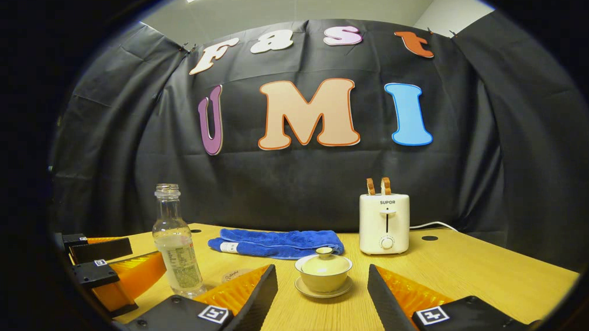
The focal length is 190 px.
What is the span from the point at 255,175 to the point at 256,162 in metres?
0.06

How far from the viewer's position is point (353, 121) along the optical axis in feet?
2.17

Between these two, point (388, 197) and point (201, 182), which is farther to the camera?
point (201, 182)

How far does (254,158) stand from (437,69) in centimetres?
98.7

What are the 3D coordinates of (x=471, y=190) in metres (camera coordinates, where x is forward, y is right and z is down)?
(0.480, 0.683, 0.088)

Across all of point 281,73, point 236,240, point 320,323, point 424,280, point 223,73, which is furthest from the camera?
point 223,73

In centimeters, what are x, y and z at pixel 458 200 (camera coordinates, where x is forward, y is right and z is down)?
(50.6, 63.5, 13.7)

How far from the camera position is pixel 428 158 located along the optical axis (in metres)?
0.57

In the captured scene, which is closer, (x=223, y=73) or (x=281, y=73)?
(x=281, y=73)

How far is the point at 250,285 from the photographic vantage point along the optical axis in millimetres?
101

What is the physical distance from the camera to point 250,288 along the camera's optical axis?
0.320 ft

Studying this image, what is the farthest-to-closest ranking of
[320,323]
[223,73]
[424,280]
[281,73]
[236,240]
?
[223,73], [281,73], [236,240], [424,280], [320,323]

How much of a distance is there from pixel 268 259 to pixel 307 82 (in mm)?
746

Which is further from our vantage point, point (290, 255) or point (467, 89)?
point (467, 89)

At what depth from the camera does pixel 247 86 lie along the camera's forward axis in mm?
783

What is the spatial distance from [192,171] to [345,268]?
2.786ft

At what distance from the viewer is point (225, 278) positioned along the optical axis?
291 millimetres

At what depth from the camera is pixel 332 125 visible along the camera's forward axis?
0.68 meters

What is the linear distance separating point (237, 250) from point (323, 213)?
1.199ft

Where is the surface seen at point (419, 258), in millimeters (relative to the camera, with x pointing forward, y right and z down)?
(318, 291, 247)

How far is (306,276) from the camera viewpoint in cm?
23.1

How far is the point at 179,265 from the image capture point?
7.66 inches

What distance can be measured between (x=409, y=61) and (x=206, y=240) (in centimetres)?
122.1
